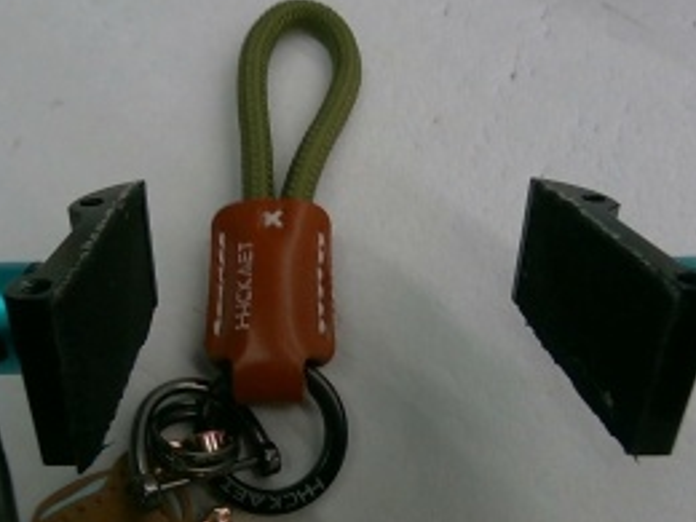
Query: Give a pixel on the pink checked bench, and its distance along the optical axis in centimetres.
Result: no pink checked bench in view
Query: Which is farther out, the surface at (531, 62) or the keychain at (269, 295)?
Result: surface at (531, 62)
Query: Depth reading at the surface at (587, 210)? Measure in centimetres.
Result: 9.1
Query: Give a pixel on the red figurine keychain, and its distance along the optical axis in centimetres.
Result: red figurine keychain not visible
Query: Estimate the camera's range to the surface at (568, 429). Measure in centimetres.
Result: 11.7
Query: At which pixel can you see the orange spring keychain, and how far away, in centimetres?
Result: not in the image
